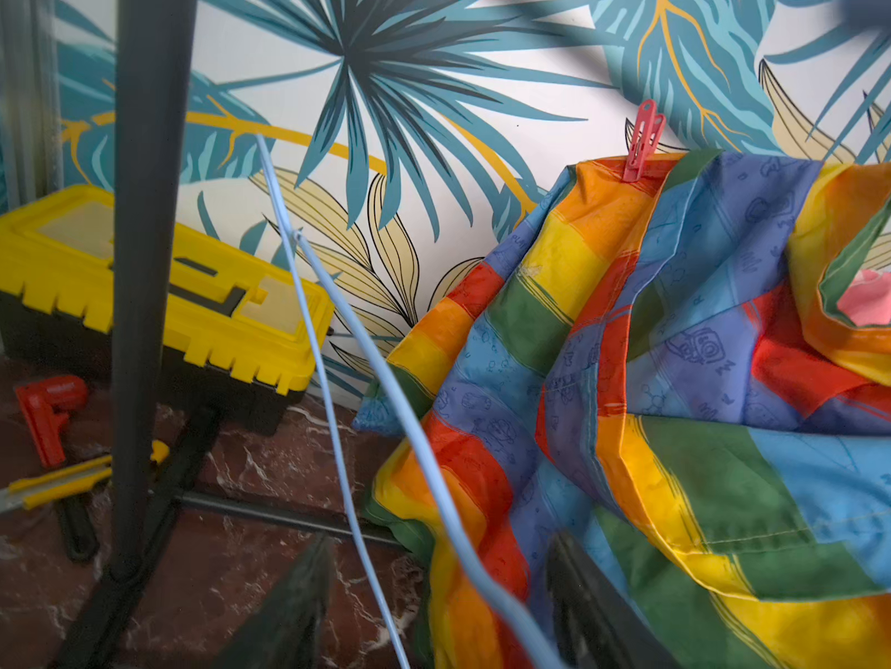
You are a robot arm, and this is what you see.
[request] For alignment with the red clothespin at x=650, y=121, what lateral step should the arm take (inches)?
[reply] right 6.4
[request] How much reach is still needed along the approach axis to get level with the red clothespin at x=650, y=121 (inches)? Number only.
[reply] 10.4
